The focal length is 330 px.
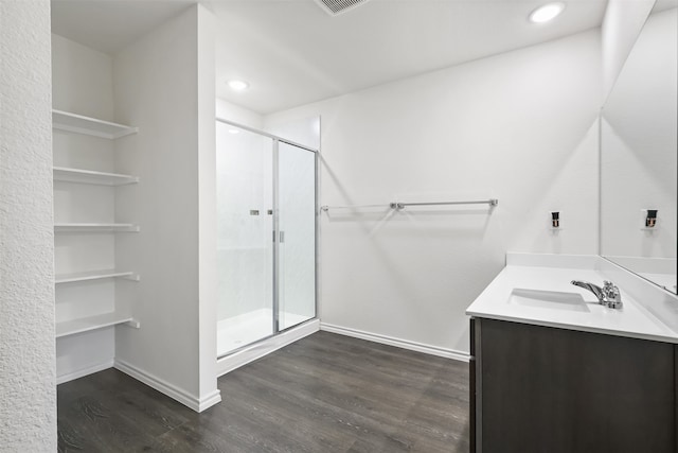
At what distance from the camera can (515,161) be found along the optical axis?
2.46m

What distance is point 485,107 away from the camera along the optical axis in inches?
101

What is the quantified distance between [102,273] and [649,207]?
123 inches

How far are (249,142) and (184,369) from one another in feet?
5.96

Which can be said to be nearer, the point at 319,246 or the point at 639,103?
the point at 639,103

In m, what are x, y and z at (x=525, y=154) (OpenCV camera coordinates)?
(1.39, -0.54, 2.42)

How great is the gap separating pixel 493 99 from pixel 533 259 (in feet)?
4.15

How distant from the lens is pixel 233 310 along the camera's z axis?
281 centimetres

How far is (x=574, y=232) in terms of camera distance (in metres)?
2.24

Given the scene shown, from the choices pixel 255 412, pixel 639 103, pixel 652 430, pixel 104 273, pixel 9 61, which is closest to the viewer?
pixel 9 61

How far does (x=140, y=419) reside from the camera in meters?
1.87

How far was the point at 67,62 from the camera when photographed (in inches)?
92.7

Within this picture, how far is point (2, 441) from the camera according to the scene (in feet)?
1.44

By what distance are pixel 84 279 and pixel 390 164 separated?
2.52 metres

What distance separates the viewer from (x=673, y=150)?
0.97 m

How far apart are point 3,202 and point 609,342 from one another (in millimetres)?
1545

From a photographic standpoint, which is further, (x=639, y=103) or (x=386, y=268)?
(x=386, y=268)

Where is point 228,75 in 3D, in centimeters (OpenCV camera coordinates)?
(-100, -135, 293)

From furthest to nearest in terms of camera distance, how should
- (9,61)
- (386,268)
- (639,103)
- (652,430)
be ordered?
(386,268) → (639,103) → (652,430) → (9,61)

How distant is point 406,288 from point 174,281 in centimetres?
187

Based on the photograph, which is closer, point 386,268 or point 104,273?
point 104,273

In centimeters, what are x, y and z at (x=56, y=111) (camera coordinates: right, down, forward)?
(-169, -69, 195)

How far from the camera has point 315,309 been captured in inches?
136
